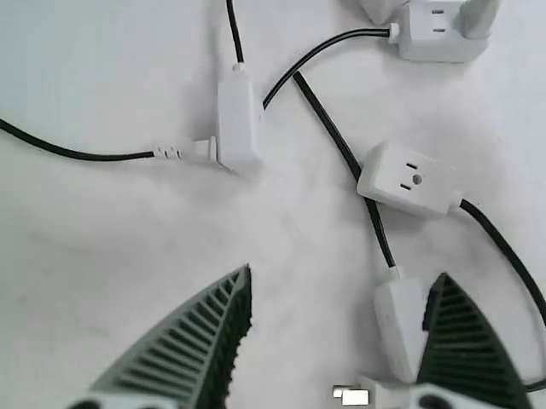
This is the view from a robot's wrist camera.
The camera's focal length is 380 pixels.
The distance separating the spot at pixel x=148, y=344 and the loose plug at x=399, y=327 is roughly 14.6 cm.
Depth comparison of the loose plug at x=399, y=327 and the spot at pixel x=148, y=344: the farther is the loose plug at x=399, y=327.
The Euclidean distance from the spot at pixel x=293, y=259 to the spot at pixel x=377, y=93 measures 11.4 cm.
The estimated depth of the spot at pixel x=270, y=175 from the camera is 22.7 cm.
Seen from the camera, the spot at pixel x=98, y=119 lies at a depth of 23.1 cm.
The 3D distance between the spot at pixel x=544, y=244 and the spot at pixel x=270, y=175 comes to 16.4 cm.
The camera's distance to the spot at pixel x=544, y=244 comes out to 22.4 cm.
